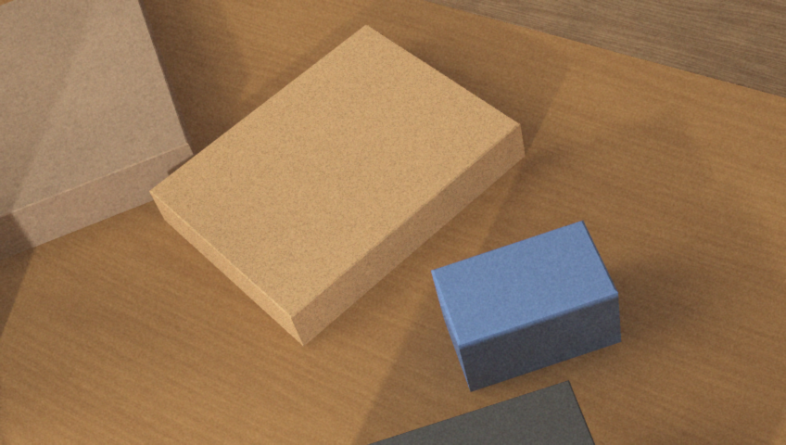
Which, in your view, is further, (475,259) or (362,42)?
(362,42)

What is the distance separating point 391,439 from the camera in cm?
53.2

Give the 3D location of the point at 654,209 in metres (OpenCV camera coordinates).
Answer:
(0.144, -0.007, 0.672)

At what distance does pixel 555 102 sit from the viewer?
733 mm

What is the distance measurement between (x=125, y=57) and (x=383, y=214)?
22.1 cm

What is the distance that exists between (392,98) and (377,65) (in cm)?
3.1

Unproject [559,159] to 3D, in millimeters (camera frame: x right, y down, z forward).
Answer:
(96, -36, 705)

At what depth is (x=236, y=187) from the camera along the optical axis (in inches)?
27.46

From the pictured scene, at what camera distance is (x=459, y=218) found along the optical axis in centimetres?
69.3

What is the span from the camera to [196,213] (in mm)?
691

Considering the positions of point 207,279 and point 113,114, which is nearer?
point 207,279

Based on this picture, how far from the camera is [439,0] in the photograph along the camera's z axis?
202.0cm

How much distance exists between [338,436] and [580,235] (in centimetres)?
15.9

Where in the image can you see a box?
(337, 179)

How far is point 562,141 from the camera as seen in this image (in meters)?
0.713

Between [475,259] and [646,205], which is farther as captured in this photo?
[646,205]

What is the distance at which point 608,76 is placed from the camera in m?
0.738

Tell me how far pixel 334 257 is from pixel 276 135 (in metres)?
0.100
